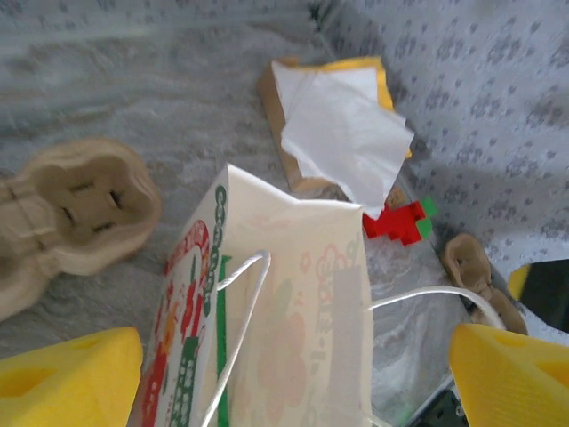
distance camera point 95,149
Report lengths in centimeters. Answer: 33
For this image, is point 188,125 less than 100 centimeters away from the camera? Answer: yes
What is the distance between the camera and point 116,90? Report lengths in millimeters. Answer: 485
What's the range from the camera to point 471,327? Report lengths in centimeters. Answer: 8
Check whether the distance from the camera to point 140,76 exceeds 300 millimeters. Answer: yes
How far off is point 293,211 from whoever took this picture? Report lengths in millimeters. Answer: 270
